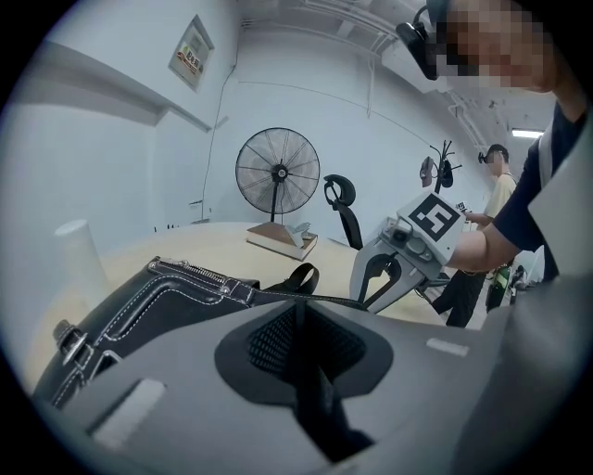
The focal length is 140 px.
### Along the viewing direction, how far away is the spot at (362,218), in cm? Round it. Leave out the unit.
178

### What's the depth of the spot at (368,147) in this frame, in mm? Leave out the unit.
1481

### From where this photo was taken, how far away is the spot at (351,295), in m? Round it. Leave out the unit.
0.17

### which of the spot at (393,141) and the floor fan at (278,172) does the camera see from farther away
spot at (393,141)

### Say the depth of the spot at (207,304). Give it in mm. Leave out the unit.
104

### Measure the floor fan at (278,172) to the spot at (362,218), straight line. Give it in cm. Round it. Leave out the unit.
124

